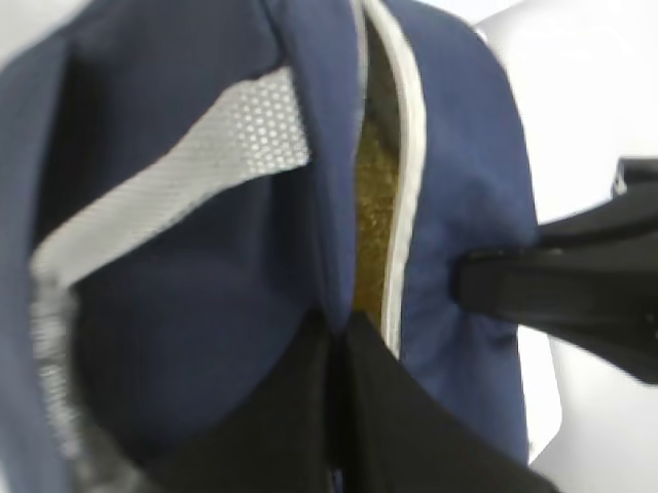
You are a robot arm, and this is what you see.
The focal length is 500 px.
Along the optical axis, the spot at pixel (280, 342) is offset behind the spot at pixel (380, 475) by 0.073 m.
